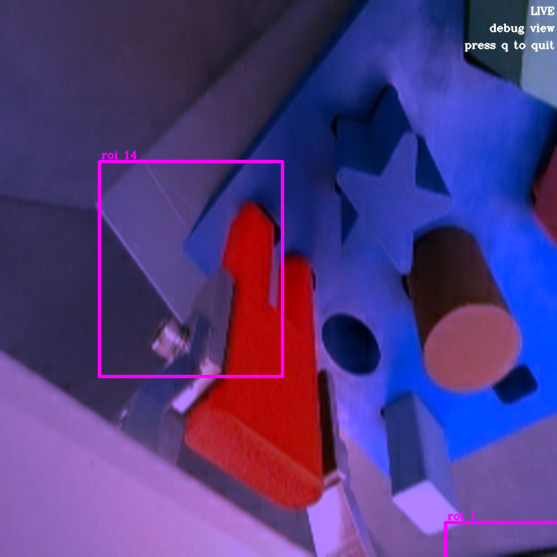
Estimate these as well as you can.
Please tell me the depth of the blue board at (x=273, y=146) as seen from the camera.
About 173 mm.
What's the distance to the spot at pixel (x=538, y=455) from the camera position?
About 319 mm.
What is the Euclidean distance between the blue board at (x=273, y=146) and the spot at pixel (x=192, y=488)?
About 131 mm.
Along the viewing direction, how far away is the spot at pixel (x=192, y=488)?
About 76 mm.
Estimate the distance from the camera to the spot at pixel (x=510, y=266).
About 184 mm.
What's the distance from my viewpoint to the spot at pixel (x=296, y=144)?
About 171 mm.
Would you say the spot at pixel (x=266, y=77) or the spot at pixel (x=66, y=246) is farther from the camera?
The spot at pixel (x=66, y=246).
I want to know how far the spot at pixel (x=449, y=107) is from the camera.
About 154 mm.
